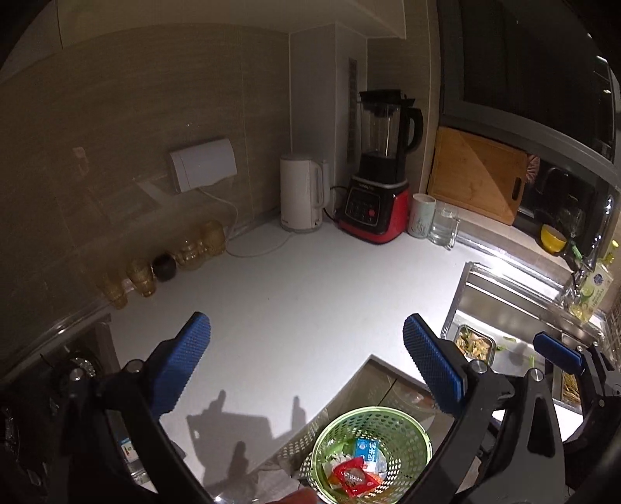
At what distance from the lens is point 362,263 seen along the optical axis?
26.00 inches

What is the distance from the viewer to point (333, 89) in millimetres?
625

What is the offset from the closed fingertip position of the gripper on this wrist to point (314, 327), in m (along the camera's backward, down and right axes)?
(-0.352, 0.121, 0.017)

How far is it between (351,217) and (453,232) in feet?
1.16

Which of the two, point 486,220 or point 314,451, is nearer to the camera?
point 314,451

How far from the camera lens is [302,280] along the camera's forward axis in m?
0.61

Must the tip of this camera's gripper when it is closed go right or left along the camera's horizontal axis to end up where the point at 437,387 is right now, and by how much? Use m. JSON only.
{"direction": "right", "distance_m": 0.052}

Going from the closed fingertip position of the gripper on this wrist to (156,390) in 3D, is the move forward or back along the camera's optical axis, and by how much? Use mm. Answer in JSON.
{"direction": "back", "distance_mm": 69}

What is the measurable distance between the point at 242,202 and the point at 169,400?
77.0 centimetres

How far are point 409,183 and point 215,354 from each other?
0.81m

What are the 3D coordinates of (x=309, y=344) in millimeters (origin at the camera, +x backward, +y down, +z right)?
(-446, 180, 7)

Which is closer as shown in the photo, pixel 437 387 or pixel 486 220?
pixel 437 387

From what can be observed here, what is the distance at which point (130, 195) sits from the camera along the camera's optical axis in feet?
1.60

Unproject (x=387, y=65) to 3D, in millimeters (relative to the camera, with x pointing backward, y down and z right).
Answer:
(-622, -666, 289)

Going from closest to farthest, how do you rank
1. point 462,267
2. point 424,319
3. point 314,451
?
1. point 314,451
2. point 424,319
3. point 462,267

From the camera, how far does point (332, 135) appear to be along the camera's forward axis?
2.346 feet

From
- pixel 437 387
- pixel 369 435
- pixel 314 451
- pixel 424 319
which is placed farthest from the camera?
pixel 369 435

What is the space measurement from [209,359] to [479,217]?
38.04 inches

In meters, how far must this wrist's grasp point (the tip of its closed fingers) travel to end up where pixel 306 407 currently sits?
0.30

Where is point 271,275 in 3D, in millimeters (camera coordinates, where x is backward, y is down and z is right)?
(-626, 59, -92)

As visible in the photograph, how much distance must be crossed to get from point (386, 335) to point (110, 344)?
640mm

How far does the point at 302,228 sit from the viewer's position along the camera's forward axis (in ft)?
2.62

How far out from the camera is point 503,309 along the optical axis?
59.2cm

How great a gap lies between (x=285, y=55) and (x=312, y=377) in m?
0.95

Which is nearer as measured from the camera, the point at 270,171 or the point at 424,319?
the point at 424,319

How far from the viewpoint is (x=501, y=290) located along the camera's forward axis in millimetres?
589

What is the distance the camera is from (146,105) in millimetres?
415
